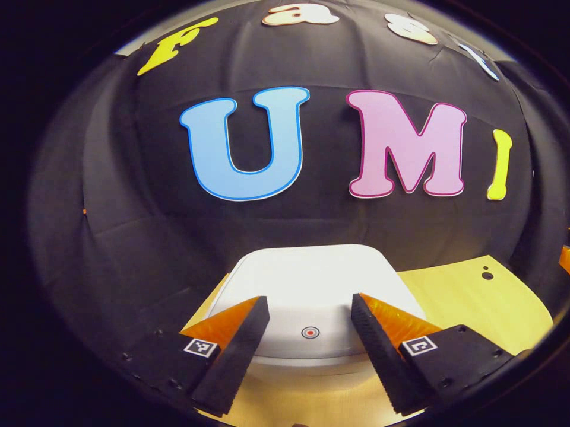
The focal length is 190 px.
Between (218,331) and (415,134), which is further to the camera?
(415,134)

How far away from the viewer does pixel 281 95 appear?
0.355 m

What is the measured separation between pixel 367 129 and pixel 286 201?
0.284m

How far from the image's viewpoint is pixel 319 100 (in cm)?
35.7

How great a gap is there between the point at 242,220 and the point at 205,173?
17.6cm

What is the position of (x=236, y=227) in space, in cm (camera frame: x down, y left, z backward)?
(4.4, 14.0, -53.3)

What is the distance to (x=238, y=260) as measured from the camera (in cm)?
59.9

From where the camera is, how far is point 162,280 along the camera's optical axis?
0.607 metres

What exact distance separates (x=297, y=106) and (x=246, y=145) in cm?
15.6

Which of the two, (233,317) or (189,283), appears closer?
(233,317)

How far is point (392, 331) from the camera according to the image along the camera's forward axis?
0.076m

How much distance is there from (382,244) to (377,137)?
34.2cm

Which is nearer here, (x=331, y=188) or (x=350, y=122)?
(x=350, y=122)

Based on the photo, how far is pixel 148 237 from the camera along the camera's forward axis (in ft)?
1.854

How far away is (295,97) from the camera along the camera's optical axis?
356 mm

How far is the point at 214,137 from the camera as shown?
0.407 metres

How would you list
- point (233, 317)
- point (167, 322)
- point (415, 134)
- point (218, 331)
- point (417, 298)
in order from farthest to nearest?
point (167, 322), point (417, 298), point (415, 134), point (233, 317), point (218, 331)

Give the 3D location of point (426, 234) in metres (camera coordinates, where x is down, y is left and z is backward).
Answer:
(0.071, -0.429, -0.464)

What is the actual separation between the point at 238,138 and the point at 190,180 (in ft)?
0.614

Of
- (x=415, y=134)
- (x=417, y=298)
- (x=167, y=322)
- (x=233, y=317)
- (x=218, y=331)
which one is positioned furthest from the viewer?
(x=167, y=322)

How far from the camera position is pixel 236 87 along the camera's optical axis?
0.352 m

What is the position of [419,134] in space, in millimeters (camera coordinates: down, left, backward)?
(-226, -318, -341)

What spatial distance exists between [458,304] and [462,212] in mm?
338
